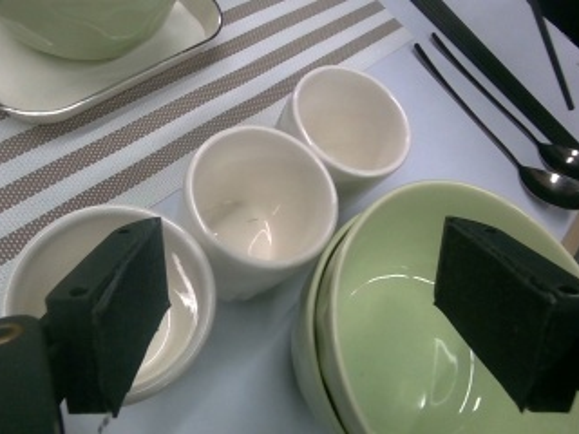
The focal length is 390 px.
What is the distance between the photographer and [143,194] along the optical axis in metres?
0.20

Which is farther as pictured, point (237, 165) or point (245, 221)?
point (245, 221)

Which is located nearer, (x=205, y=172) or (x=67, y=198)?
(x=205, y=172)

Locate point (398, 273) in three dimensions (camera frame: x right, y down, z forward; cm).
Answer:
(5.4, 2.9, 20.0)

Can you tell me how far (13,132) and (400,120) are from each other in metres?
0.20

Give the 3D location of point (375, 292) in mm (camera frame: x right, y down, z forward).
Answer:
(42, 37, 197)

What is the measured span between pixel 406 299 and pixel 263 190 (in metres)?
0.09

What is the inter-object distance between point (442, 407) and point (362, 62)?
24.5 centimetres

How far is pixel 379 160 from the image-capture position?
20.9 centimetres

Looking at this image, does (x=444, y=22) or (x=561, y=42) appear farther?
(x=561, y=42)

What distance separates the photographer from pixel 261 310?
0.672 feet

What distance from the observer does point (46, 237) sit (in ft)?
0.38

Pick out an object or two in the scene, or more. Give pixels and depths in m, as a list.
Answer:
- stacked bowls (424,299): 0.203 m

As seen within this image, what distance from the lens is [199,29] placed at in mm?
259

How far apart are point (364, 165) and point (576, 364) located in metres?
0.16

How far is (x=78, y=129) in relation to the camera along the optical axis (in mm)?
206

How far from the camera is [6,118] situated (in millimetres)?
194

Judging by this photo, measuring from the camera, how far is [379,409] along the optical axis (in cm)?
18.6
